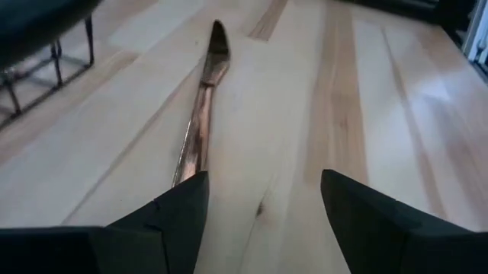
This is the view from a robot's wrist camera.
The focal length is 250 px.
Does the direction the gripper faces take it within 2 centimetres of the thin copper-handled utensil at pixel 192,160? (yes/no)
no
